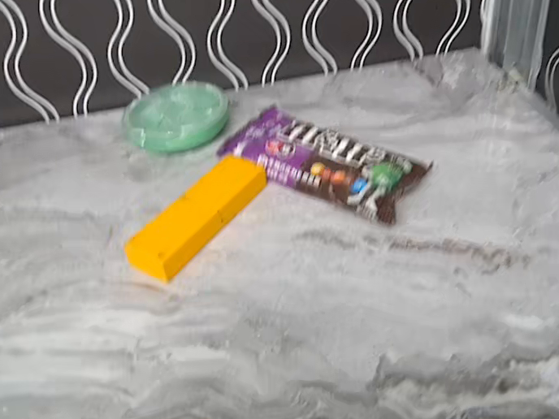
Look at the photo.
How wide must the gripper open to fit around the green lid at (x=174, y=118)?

about 7.4 centimeters

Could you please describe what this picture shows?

A round translucent green object, an M&M's packet and a long yellow-orange block sit on a grey marbled surface in front of a dark backdrop with wavy white lines.

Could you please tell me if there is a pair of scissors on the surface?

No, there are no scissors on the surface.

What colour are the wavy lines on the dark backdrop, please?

White or light grey.

